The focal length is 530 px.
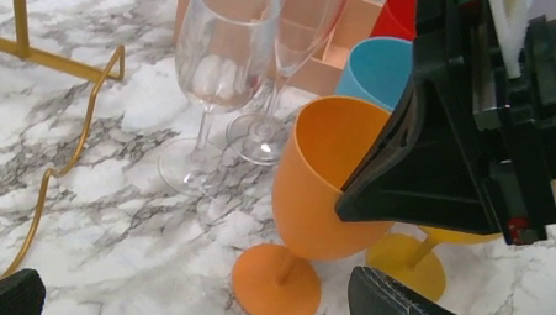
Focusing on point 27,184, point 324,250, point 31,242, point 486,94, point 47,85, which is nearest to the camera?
point 486,94

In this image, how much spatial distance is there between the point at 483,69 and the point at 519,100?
0.051 ft

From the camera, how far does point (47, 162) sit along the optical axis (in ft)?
1.482

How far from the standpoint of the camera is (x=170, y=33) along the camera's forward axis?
0.615 meters

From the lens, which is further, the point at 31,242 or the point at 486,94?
the point at 31,242

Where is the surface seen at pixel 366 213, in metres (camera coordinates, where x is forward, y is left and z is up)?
(0.278, -0.044, -0.029)

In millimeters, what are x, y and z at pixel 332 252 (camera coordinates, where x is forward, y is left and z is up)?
(331, -33, -59)

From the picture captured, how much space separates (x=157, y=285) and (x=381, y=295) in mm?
314

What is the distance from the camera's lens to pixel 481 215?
0.248 metres

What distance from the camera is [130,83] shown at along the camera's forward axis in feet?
1.786

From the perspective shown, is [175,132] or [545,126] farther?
[175,132]

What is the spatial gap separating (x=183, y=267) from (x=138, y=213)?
63 millimetres

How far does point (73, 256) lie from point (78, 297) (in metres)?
0.036

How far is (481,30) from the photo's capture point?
19.7 centimetres

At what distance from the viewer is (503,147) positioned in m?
0.209

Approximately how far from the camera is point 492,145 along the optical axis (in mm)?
209

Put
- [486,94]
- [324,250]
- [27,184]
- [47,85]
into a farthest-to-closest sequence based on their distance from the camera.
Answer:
[47,85] → [27,184] → [324,250] → [486,94]

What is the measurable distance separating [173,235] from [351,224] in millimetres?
189

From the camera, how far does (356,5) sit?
0.596 m

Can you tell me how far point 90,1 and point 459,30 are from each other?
0.522 meters

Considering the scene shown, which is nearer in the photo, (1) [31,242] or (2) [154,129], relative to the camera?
(1) [31,242]

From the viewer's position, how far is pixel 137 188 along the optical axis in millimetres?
461

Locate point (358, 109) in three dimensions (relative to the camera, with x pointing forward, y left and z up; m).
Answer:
(0.345, -0.049, 0.029)
